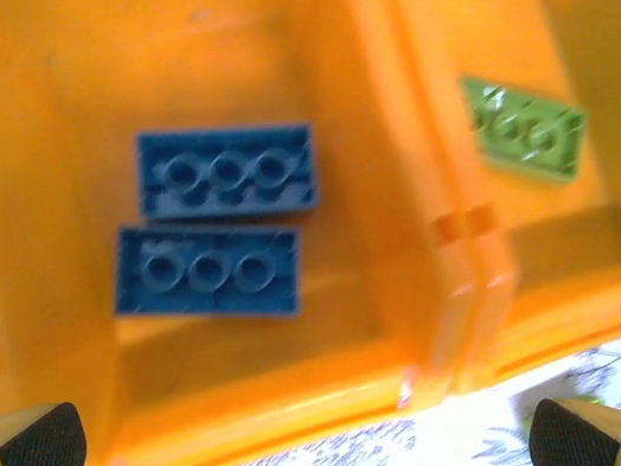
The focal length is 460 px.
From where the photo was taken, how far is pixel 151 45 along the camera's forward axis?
0.19 meters

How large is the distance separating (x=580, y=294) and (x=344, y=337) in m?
0.09

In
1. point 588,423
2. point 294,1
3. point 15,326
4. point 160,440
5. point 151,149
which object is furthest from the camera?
point 294,1

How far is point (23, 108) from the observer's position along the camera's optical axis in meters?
0.14

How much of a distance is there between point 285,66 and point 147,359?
132 mm

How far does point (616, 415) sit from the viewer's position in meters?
0.08

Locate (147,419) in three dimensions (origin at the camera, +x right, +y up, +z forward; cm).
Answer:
(-5.4, -6.1, 14.7)

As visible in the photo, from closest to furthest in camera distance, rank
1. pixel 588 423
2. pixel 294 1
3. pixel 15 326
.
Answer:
1. pixel 588 423
2. pixel 15 326
3. pixel 294 1

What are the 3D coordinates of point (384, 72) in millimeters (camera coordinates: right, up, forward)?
(19, 41, 122)

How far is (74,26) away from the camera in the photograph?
0.17 metres

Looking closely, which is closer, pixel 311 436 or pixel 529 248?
pixel 311 436

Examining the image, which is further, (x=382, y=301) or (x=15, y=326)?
(x=382, y=301)

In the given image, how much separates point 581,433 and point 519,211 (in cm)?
14.0

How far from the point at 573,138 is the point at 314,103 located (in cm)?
11.0

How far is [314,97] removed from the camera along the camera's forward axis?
19.3 cm

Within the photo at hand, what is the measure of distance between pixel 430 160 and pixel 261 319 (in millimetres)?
96

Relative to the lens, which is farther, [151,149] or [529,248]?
[529,248]

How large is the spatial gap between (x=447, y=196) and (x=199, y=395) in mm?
107

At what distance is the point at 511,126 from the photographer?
19.6cm

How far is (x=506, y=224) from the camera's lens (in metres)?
0.20

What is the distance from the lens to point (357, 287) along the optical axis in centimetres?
18.7

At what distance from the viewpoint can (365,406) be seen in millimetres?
150

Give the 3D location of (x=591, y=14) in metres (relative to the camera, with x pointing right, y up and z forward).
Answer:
(0.116, 0.090, 0.197)
